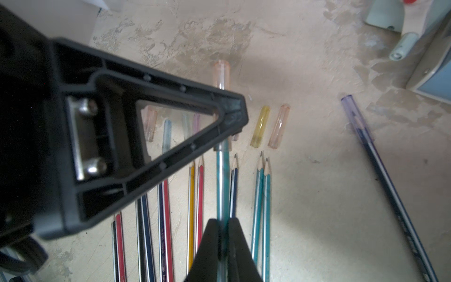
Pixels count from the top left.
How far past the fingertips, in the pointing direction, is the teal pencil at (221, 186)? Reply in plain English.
The remaining forward travel before the fingers are even with the teal pencil at (221, 186) is 1.8 cm.
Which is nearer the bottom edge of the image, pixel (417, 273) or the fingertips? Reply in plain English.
Pixel (417, 273) is closer to the bottom edge than the fingertips.
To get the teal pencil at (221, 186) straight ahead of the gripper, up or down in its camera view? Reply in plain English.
To point straight at the teal pencil at (221, 186), the robot's hand shifts in its camera picture up.
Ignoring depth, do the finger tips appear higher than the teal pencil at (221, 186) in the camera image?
No.
